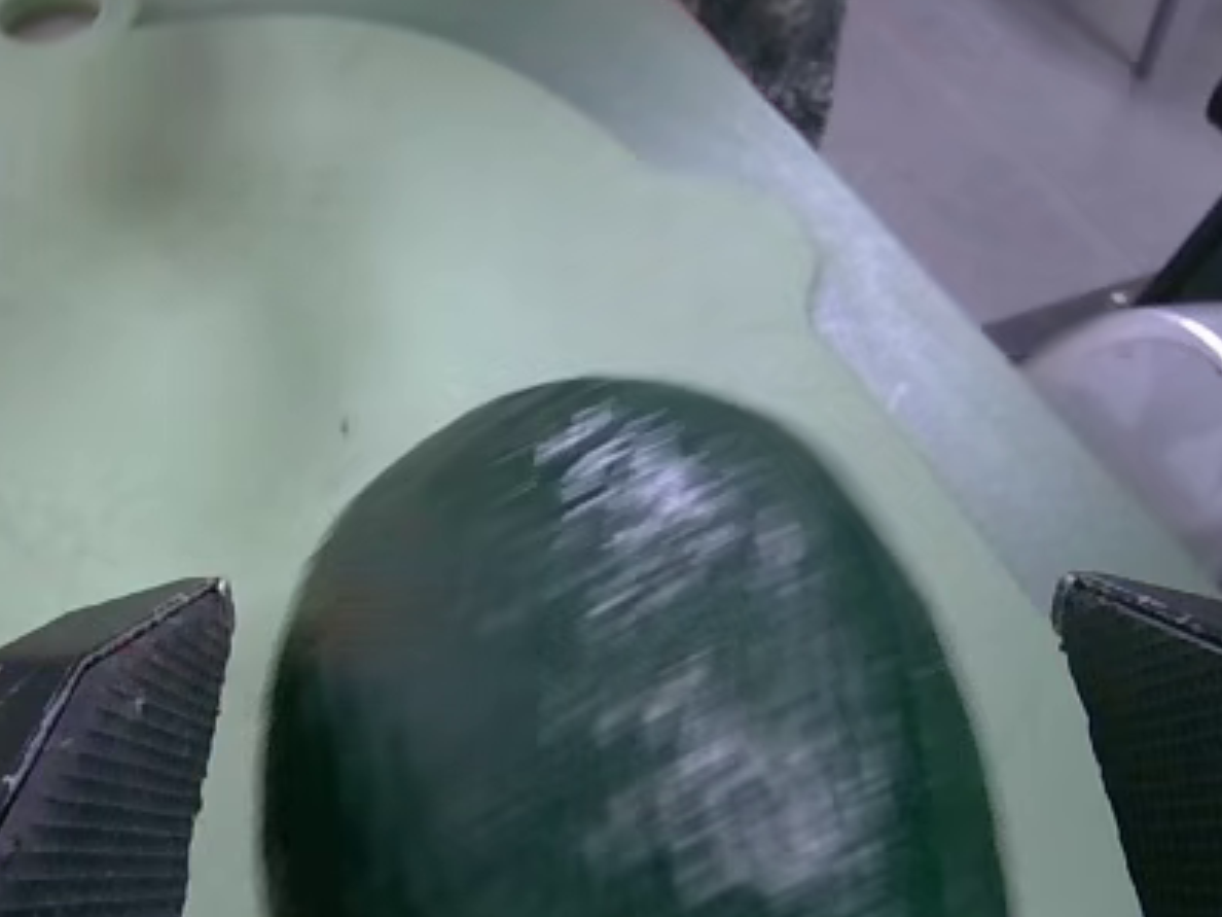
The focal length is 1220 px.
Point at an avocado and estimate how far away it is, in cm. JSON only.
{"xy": [637, 878], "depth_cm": 7.2}
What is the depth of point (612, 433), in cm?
9.2
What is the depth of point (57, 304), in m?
0.174
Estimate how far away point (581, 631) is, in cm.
8.0
